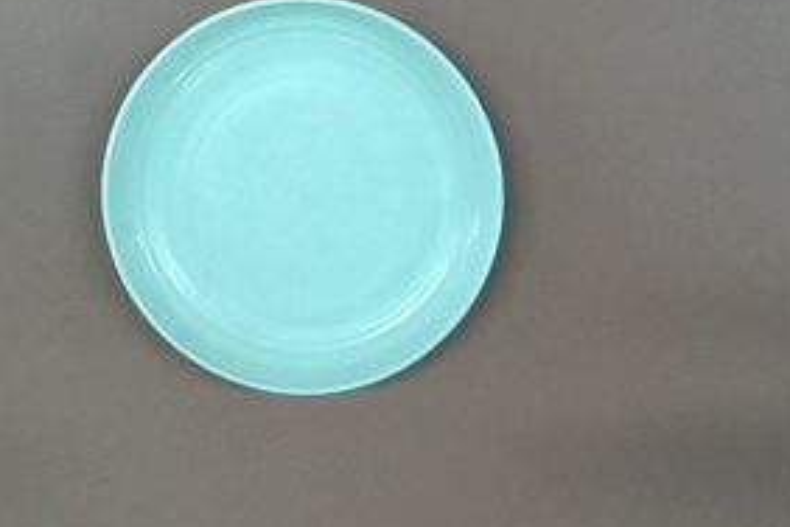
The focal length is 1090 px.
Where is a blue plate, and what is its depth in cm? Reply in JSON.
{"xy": [303, 189], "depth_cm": 55.8}
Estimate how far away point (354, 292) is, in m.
0.569
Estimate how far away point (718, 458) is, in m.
0.591
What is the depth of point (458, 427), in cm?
58.7
